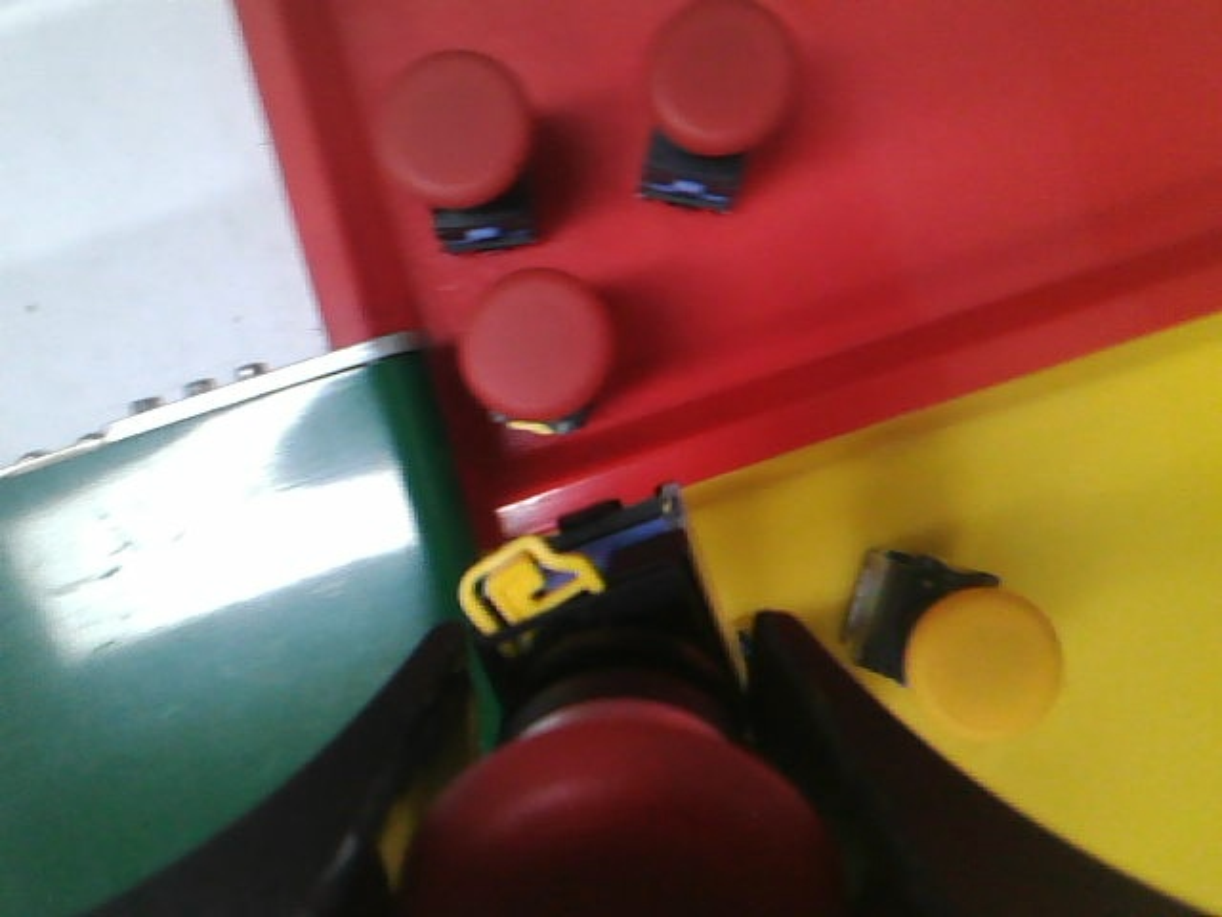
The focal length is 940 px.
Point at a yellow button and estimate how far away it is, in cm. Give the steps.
Position in the image: (982, 658)
Edges: (931, 607), (1040, 717)
Size in pixels = sqrt((1040 - 931)**2 + (717 - 607)**2) = 155 px
Actual size ~ 3.7 cm
Depth = focal length * actual size / size in pixels = 940 * 3.7 / 155 = 22.4 cm
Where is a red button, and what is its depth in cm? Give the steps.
Position in the image: (722, 56)
Edges: (650, 78), (793, 78)
Size in pixels = 793 - 650 = 143 px
Actual size ~ 3.6 cm
Depth = focal length * actual size / size in pixels = 940 * 3.6 / 143 = 23.7 cm
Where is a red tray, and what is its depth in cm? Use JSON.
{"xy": [982, 205], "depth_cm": 30.7}
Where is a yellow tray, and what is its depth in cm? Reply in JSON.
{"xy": [1066, 478], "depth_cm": 30.7}
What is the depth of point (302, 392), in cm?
23.9
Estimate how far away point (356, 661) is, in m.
0.241
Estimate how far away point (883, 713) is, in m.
0.089
